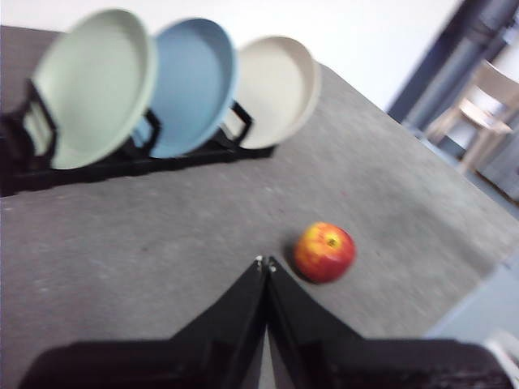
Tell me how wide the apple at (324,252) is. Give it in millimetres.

70 millimetres

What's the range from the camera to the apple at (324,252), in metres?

0.445 metres

